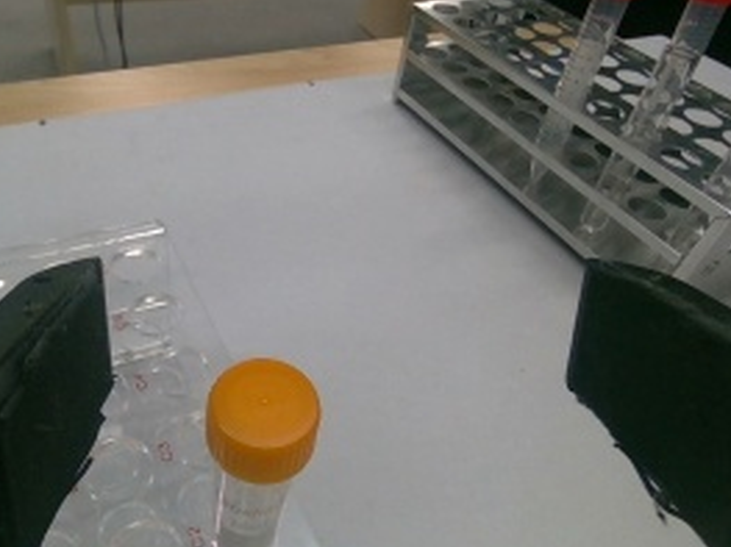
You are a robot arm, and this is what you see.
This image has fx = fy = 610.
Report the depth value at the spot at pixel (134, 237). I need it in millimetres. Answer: 206 millimetres
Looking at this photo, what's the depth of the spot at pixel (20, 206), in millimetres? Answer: 308 millimetres
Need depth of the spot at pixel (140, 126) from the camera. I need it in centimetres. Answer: 38.7 centimetres
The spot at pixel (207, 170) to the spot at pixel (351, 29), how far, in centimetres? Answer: 214.1 centimetres
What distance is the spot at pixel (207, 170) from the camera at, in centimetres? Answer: 36.3 centimetres
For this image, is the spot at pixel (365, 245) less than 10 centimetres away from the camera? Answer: no
